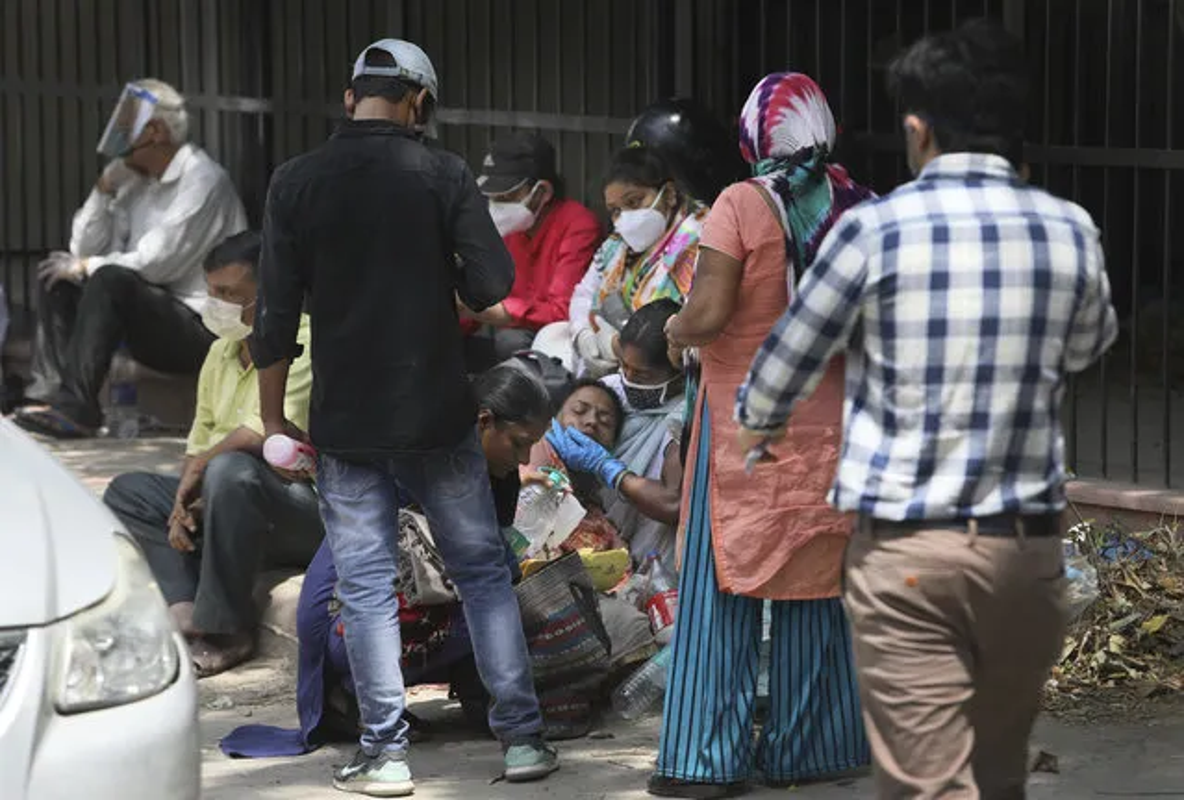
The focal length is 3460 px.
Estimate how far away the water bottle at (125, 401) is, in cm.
1546.0
